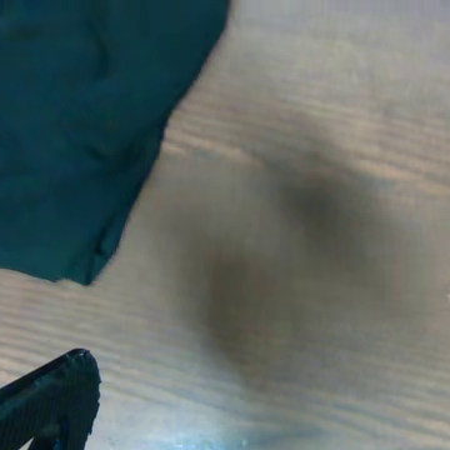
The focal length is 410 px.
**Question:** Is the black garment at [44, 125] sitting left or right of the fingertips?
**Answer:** It's left for the black garment at [44, 125].

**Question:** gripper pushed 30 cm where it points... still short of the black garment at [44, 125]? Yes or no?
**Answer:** no

